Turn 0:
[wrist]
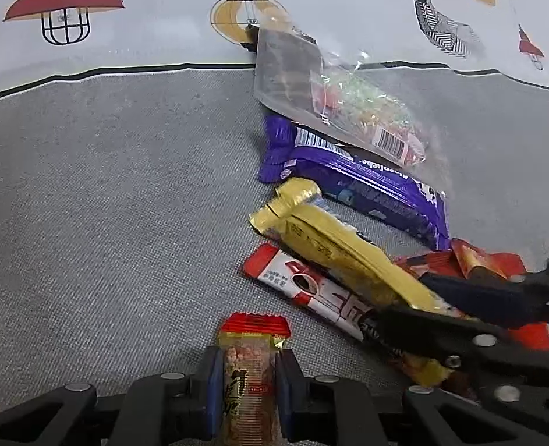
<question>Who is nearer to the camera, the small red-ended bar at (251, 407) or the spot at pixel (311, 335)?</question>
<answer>small red-ended bar at (251, 407)</answer>
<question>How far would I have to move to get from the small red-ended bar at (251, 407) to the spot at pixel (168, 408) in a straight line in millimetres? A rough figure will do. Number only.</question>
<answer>52</answer>
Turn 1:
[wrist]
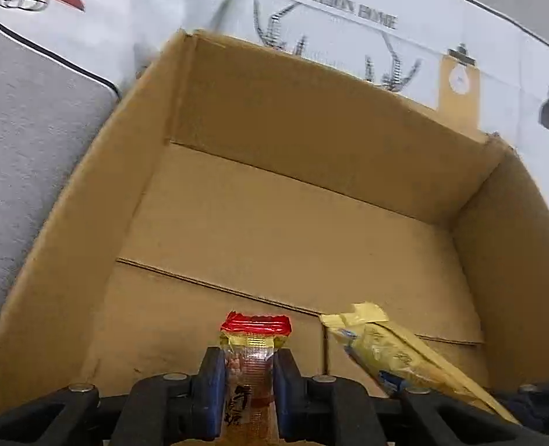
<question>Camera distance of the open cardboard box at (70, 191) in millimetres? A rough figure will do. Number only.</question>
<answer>143</answer>
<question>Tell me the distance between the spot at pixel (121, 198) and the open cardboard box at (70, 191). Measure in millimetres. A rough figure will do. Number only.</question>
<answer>82</answer>
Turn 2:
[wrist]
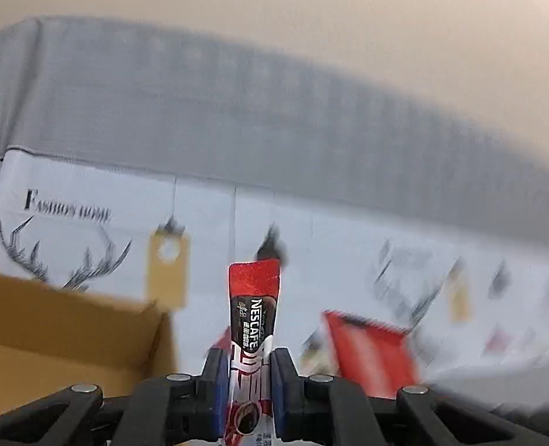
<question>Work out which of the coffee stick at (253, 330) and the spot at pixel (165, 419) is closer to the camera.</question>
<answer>spot at pixel (165, 419)</answer>
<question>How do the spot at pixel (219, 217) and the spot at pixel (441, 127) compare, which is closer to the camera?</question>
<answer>spot at pixel (219, 217)</answer>
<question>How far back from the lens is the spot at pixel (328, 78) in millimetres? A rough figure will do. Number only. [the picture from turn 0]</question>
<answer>278</answer>
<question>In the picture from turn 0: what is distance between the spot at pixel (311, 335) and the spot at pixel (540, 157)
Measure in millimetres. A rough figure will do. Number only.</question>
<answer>337</answer>
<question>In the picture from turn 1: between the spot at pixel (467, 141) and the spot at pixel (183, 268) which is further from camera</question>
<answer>spot at pixel (467, 141)</answer>
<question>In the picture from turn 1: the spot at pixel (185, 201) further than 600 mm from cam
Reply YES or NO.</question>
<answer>NO</answer>
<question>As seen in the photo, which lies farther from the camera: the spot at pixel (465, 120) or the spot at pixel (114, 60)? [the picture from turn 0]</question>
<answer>spot at pixel (465, 120)</answer>
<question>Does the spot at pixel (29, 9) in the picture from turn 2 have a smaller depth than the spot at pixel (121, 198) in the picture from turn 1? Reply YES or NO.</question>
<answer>NO</answer>
